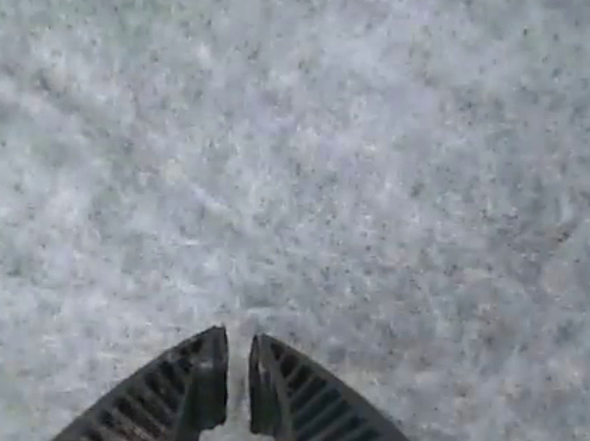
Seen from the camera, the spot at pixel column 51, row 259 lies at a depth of 13 cm.
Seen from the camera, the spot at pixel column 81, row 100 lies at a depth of 14 cm.
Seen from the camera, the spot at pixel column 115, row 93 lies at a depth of 14 cm.
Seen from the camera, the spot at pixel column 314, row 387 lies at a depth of 11 cm.
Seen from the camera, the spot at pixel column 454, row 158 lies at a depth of 15 cm.
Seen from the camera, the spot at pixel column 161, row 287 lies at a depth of 14 cm.
